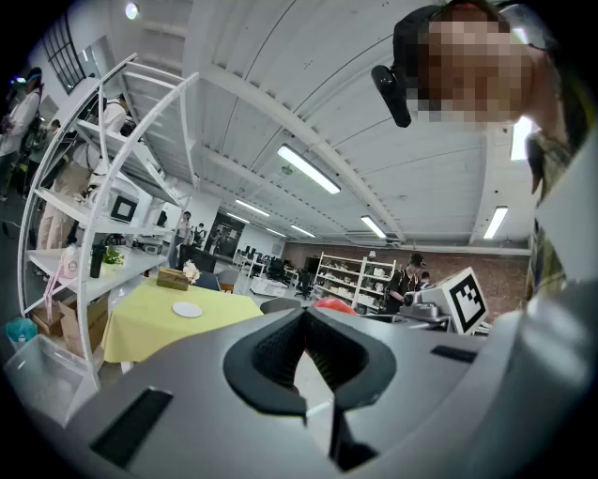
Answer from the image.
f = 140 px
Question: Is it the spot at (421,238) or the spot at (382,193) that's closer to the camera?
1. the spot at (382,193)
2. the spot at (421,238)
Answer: 1

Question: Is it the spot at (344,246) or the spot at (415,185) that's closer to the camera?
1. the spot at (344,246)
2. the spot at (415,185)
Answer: 2

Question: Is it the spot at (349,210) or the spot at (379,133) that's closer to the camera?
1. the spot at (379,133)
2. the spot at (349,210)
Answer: 1

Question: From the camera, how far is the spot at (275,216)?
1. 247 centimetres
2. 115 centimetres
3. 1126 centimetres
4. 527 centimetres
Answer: 4

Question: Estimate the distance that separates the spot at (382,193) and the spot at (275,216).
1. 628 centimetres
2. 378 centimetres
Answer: 2

